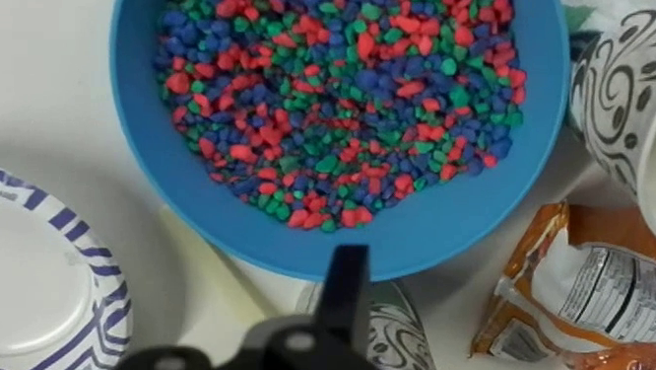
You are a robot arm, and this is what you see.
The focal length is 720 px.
I want to know how far the snack bag at column 648, row 295 is from the camera. Answer in cm.
Answer:
31.4 cm
Depth to the surface at column 292, row 226, please. Answer in cm.
Answer:
33.0 cm
Estimate the depth separation of the surface at column 141, row 334 relative to the surface at column 387, row 323. Answer in cm.
Answer:
9.5 cm
Need to know the nearer one: the surface at column 551, row 328 or the surface at column 181, row 96.
Answer:
the surface at column 181, row 96
What's the z-distance of the surface at column 2, row 190 from the camera? Answer in cm.
Answer:
33.9 cm
Along the viewing direction, how far away is the surface at column 401, row 326? Answer in cm.
Answer:
31.8 cm
